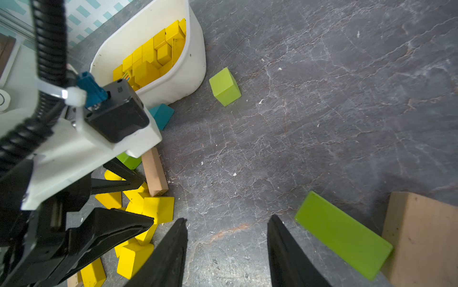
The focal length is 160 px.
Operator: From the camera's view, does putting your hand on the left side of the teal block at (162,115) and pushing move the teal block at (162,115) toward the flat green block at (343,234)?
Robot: yes
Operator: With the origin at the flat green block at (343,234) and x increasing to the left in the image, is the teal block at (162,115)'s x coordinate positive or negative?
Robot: positive
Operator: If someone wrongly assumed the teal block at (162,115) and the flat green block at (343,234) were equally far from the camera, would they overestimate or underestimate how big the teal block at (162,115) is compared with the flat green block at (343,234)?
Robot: underestimate
